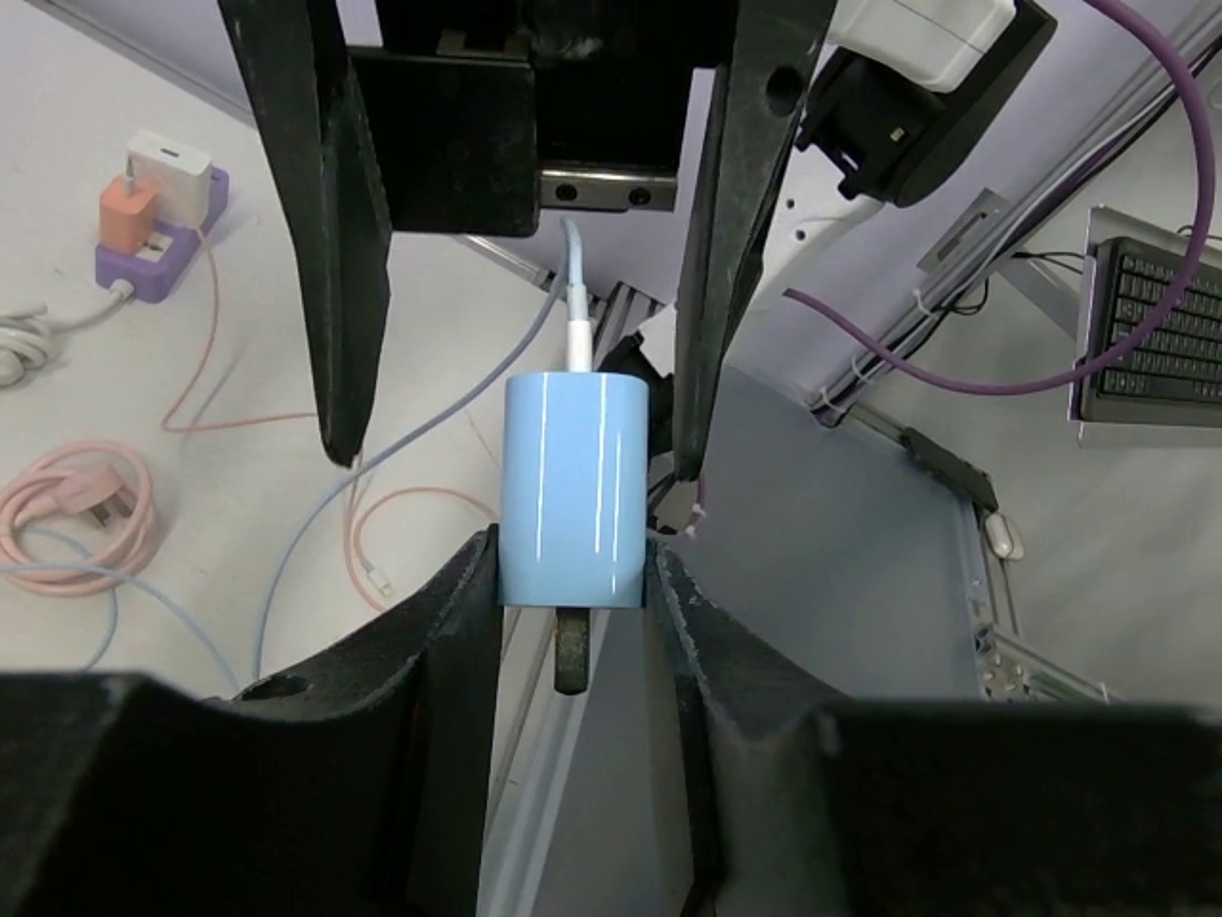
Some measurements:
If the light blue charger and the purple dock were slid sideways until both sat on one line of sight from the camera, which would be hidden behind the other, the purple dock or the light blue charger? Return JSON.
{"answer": "the purple dock"}

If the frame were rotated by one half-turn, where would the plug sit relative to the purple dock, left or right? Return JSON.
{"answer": "left"}

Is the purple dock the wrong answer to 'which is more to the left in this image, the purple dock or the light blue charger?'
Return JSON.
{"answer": "no"}

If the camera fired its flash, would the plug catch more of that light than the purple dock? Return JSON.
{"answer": "yes"}

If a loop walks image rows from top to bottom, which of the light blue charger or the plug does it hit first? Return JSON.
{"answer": "the plug"}

